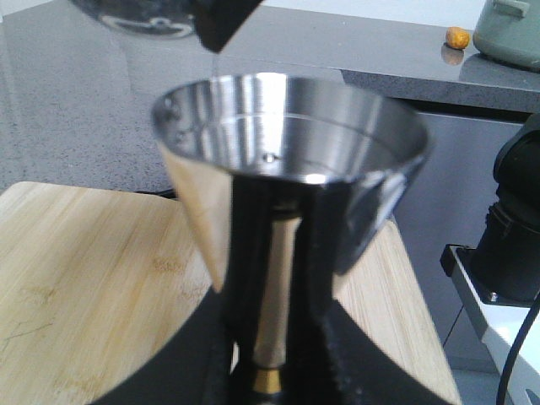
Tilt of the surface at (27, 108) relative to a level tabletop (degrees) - 0 degrees
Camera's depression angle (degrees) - 34 degrees
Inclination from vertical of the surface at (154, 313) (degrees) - 89 degrees
